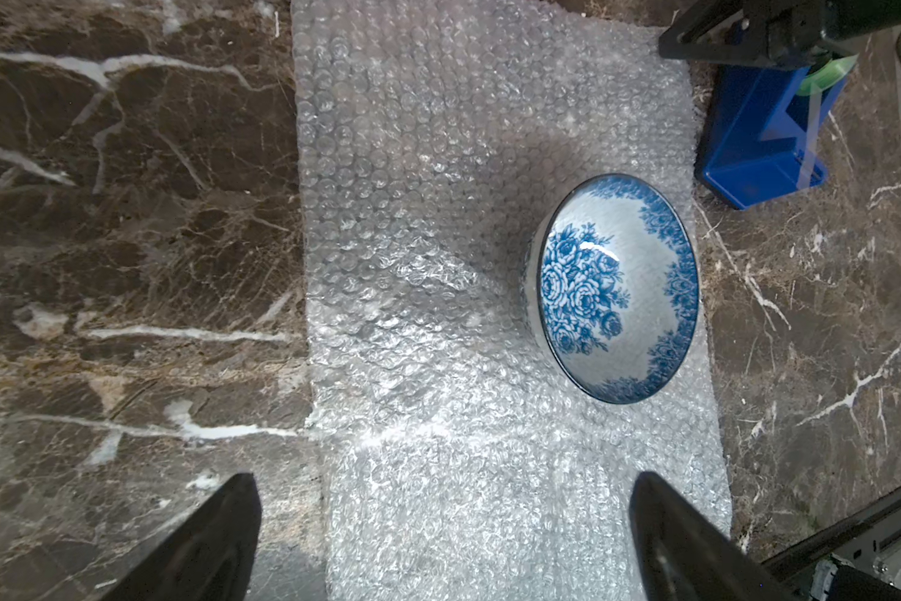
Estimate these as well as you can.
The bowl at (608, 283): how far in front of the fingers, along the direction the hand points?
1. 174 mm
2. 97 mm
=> 1. 174 mm
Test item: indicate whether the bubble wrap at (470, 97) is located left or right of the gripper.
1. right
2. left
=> 1. right
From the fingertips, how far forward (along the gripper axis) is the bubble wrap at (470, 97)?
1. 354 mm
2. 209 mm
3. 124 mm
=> 2. 209 mm
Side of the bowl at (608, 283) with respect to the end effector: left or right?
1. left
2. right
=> 2. right
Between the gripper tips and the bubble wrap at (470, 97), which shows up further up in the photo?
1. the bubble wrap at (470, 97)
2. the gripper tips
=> 1. the bubble wrap at (470, 97)
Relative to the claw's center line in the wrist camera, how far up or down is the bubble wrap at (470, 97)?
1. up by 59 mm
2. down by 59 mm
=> 1. up by 59 mm
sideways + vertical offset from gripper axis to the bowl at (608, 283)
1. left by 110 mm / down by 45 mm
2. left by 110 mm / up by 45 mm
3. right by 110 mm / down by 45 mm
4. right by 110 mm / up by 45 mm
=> 3. right by 110 mm / down by 45 mm
